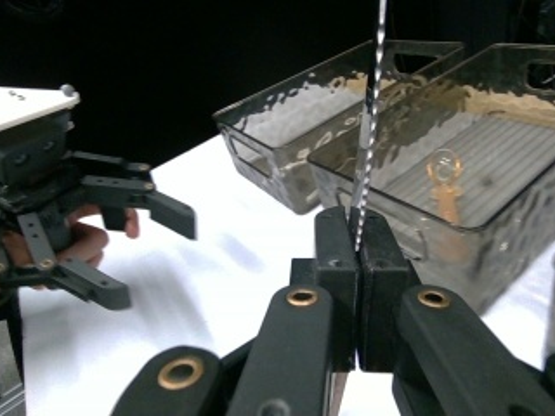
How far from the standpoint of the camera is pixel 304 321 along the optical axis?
0.062 meters

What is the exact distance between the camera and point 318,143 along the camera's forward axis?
0.343 m

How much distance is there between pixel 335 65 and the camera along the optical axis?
1.656 feet

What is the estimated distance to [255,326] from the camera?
282 mm

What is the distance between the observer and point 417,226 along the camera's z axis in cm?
21.9

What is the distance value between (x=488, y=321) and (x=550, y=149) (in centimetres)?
20.5

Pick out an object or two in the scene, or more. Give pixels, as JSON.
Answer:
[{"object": "thin blade", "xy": [370, 130]}]

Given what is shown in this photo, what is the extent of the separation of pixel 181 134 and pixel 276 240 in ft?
2.858

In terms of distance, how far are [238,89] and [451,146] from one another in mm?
907

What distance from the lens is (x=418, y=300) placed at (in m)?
0.067

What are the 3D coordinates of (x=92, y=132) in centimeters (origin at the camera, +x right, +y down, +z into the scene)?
(-47.6, -19.6, 101.5)

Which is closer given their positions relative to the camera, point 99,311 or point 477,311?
point 477,311

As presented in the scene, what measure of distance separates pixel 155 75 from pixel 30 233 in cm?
90.4

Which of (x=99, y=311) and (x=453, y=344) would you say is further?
(x=99, y=311)

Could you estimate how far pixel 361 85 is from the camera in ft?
1.766

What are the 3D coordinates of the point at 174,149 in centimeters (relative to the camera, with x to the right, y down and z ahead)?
(-30.4, -17.3, 115.0)

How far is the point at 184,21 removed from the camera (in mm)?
1029

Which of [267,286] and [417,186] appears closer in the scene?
[267,286]
